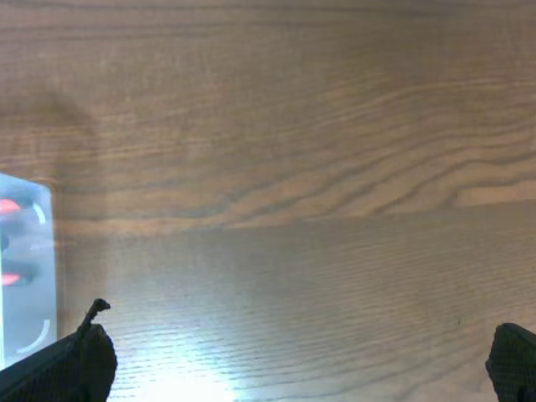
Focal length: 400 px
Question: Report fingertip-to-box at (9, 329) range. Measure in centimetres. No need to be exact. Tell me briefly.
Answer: Straight-line range from the fingertips to the box: 29 cm.

